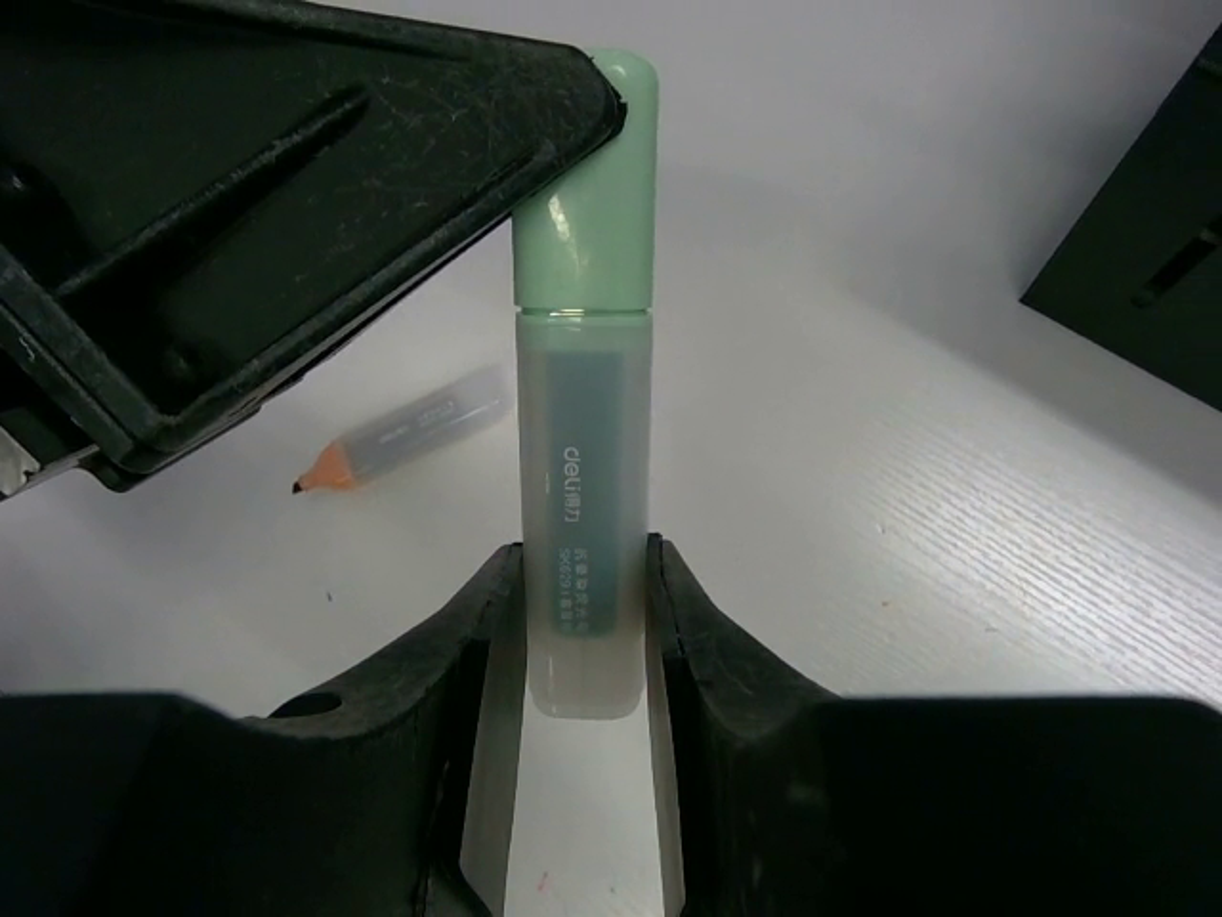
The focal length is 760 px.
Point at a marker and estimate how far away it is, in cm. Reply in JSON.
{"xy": [583, 234], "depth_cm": 11.9}
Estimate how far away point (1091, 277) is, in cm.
25.4
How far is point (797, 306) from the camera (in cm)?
31.0
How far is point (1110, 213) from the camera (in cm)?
22.5
